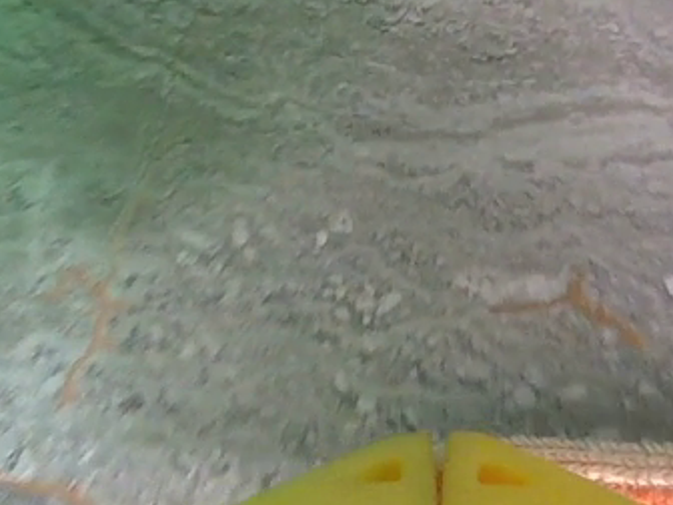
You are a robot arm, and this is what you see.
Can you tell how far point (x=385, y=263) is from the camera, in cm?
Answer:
10.7cm.
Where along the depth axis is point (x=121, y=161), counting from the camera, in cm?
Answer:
11.0cm.
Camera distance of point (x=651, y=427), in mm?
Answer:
106mm.
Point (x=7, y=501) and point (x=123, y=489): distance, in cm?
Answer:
1.7cm.
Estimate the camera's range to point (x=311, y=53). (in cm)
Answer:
10.4cm.
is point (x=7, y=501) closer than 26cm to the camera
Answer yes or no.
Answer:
Yes.
